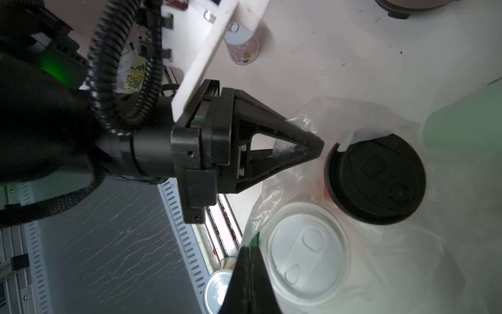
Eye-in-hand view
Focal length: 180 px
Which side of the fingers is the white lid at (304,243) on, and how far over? Something like 5.2 centimeters right.
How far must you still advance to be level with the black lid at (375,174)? 7.8 centimeters along the approach axis.
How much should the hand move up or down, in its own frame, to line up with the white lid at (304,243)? It's 6.0 centimeters down.
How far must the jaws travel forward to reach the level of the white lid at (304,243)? 5.5 centimeters in the pointing direction.
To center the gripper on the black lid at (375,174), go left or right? I'm going with right.
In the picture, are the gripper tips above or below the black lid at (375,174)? In the picture, the gripper tips are below the black lid at (375,174).
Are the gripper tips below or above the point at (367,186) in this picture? The gripper tips appear below the point at (367,186) in the picture.
